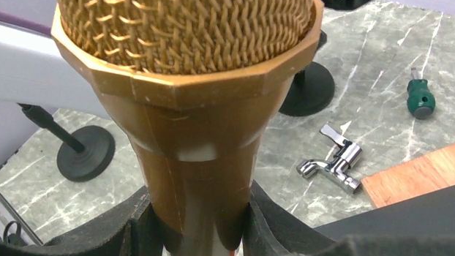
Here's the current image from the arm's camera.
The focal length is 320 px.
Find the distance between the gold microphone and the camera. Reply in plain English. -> Looks like 5 cm.
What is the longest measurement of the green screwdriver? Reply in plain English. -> Around 6 cm long.
